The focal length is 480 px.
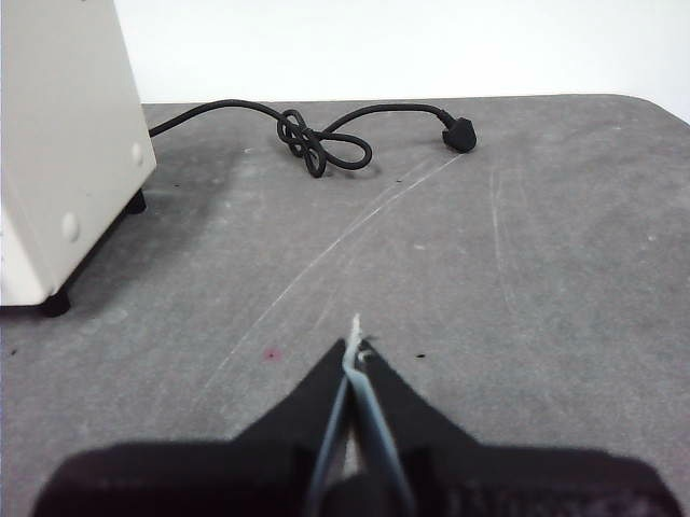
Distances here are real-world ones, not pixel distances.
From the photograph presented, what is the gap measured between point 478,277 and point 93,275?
0.920 ft

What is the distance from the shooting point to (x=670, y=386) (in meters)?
0.26

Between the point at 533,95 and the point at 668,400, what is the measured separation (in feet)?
1.82

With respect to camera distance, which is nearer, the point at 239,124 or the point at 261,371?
the point at 261,371

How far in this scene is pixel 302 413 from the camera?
0.09 metres

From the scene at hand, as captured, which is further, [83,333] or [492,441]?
[83,333]

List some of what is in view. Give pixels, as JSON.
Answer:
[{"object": "black cord", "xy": [314, 134]}]

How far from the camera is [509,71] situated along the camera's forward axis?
2.244 feet

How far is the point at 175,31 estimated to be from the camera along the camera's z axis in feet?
2.19

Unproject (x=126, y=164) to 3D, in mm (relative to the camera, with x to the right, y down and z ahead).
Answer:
(-183, -75, 394)

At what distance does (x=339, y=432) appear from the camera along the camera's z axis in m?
0.10

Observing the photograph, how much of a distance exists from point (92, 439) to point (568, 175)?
0.46 m

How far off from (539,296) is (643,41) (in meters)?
0.53

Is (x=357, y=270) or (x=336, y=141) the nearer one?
(x=357, y=270)

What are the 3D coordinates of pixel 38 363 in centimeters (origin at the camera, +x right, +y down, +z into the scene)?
(-18.5, 6.3, 28.6)

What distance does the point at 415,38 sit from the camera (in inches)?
26.12

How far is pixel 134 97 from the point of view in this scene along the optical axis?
1.350 ft

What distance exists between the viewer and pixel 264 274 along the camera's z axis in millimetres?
357
